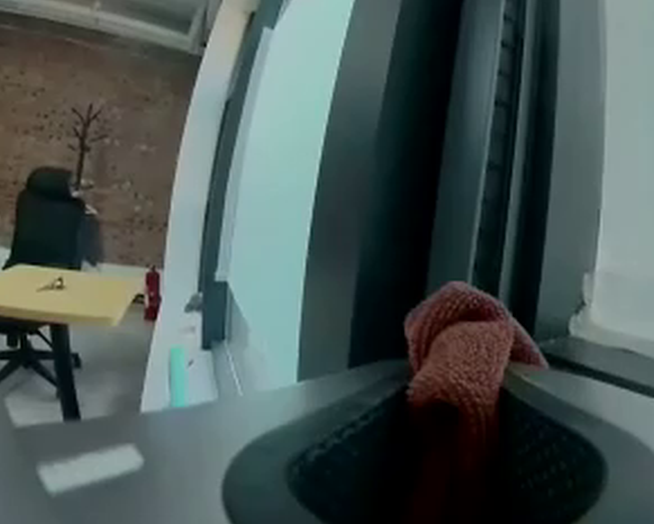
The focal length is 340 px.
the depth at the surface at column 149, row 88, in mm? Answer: 3307
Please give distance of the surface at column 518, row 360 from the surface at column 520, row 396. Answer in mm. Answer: 23
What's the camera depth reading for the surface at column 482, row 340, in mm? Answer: 87
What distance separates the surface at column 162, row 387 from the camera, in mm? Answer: 1479
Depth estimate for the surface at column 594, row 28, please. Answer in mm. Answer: 120
